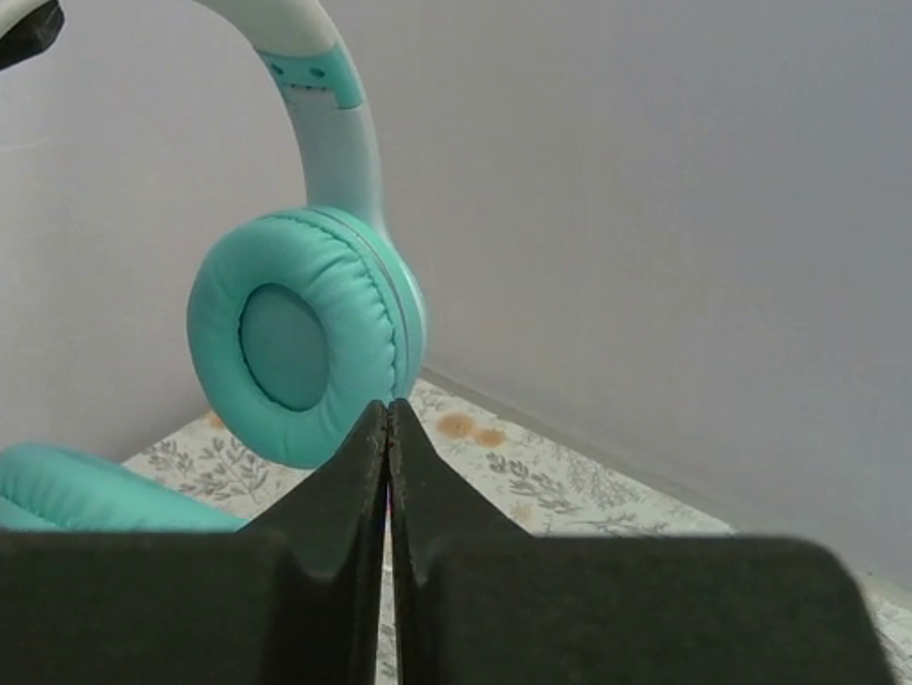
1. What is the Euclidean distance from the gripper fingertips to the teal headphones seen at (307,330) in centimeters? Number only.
7.9
